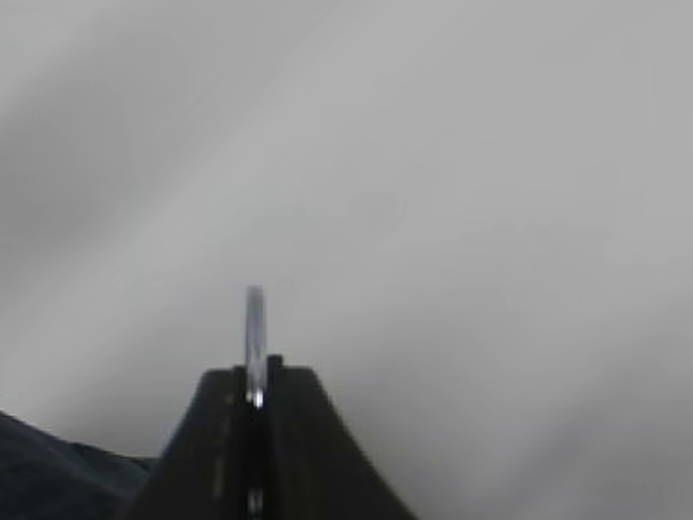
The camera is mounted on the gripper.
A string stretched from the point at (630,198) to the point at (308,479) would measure 25.2 centimetres.
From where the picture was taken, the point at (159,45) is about 39.1 centimetres away.
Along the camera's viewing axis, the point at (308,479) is 8.9 centimetres out.
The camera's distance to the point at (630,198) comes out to 31.7 centimetres.
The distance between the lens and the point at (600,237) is 31.2 centimetres.
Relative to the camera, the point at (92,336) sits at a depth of 33.0 centimetres.
